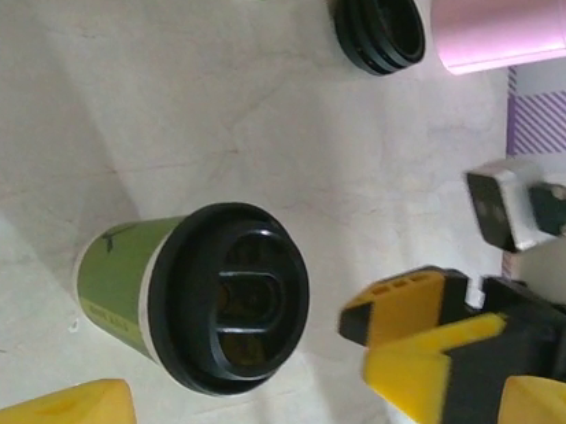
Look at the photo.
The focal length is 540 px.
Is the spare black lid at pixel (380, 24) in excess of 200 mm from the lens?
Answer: Yep
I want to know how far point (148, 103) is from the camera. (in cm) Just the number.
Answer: 34.6
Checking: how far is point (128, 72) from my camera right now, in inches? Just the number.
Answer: 13.2
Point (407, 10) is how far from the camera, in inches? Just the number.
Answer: 19.1
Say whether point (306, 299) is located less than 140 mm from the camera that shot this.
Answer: Nope
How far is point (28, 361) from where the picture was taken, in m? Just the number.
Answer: 0.299
